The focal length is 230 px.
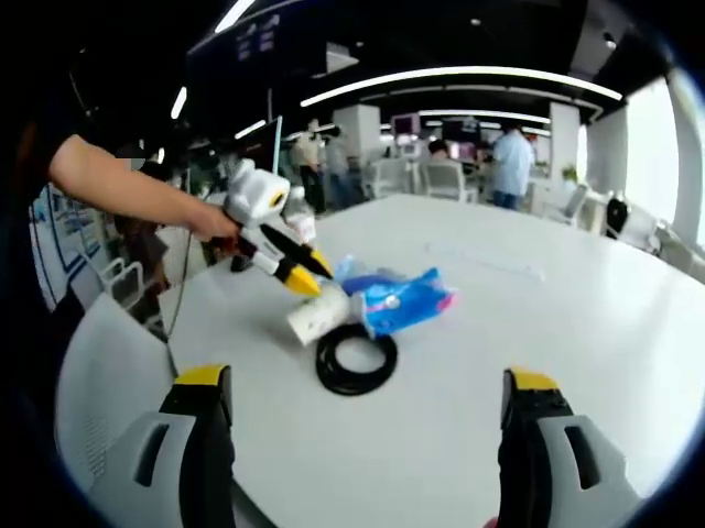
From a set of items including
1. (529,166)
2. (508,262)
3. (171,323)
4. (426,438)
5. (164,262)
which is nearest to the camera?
(426,438)

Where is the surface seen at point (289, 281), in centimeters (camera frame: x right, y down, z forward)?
(-9.3, 1.7, 28.2)

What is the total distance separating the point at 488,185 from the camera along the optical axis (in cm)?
231.2

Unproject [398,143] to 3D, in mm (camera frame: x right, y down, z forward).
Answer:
(552, -1997, 3348)

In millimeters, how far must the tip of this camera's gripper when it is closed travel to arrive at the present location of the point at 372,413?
131

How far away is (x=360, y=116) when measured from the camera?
4253mm

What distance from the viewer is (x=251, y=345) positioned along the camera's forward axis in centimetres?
30.8

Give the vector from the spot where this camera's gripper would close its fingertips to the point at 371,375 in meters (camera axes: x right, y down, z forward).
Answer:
(-0.002, 0.068, 0.120)

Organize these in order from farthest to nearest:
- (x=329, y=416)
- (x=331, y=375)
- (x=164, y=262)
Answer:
(x=164, y=262), (x=331, y=375), (x=329, y=416)

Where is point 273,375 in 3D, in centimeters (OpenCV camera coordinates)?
(-11.5, 13.8, 26.1)

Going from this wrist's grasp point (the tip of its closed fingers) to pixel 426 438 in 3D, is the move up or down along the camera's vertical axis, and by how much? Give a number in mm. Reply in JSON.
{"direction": "down", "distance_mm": 113}

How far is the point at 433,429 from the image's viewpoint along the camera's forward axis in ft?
0.612

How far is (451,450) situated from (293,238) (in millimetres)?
333

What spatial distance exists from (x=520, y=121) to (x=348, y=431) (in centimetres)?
634.9

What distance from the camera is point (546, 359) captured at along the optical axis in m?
0.229

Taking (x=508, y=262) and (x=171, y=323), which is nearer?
(x=171, y=323)

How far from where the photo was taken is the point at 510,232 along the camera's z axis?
2.084 feet

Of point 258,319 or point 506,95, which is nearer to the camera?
point 258,319

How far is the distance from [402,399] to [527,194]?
10.176 feet

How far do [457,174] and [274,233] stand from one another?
234.8 cm

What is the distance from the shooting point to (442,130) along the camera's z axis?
290.8 centimetres

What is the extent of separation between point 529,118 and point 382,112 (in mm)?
3641

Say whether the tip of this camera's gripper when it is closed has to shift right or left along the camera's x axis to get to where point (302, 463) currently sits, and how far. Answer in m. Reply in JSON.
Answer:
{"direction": "left", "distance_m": 0.070}

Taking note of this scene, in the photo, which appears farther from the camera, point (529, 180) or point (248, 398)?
point (529, 180)

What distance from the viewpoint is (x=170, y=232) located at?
1.322m

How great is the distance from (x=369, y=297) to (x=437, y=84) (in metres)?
5.550

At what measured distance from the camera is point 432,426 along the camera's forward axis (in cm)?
19.0
